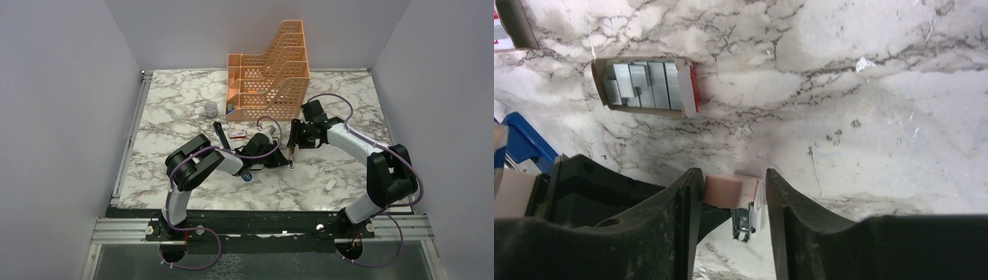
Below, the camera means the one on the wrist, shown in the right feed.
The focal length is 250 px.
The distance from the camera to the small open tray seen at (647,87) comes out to 187 mm.
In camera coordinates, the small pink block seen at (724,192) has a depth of 152 mm.
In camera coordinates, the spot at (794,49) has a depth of 154 mm.
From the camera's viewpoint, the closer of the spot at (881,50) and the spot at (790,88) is the spot at (881,50).
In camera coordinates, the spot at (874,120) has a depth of 159 mm.
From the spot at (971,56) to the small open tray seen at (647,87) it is 199 mm.
